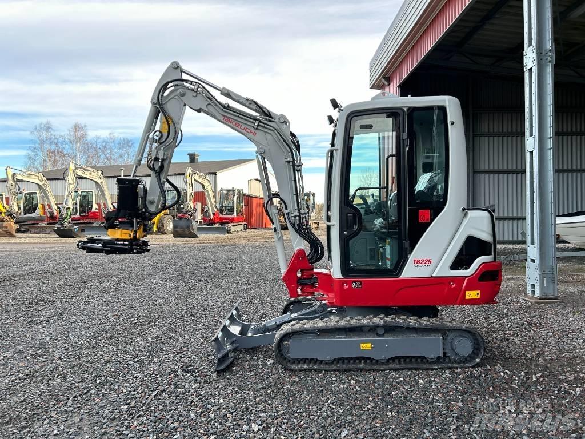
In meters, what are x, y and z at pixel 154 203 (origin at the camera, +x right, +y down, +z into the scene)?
(-1.67, -0.20, 5.68)

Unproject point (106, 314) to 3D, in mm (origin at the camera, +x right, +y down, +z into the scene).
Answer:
(-2724, 1393, 6852)

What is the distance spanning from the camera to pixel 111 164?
61281mm

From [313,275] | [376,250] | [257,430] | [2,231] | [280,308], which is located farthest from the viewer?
[2,231]

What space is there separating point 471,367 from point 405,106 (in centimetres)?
260

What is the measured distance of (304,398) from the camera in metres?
3.86

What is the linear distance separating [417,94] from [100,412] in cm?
1423

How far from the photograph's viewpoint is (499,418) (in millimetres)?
3496

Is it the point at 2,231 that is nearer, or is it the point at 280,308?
the point at 280,308

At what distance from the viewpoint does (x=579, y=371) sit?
4.39 meters

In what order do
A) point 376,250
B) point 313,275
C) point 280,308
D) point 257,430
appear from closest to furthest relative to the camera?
point 257,430, point 376,250, point 313,275, point 280,308

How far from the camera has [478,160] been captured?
17109 mm

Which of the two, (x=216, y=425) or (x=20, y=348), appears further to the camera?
(x=20, y=348)

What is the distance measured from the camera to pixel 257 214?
39.1 meters

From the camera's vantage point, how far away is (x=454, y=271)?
4582 mm

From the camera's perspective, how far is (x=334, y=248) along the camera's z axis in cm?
468

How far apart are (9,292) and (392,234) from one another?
7.50 metres

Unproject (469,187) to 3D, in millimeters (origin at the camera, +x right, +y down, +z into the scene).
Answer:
(6460, -1155, 17031)

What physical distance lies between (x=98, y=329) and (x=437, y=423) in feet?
14.5

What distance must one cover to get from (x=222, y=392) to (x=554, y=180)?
633 centimetres

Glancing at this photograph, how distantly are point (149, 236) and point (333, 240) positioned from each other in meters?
21.5

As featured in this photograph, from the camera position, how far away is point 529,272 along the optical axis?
7.70m
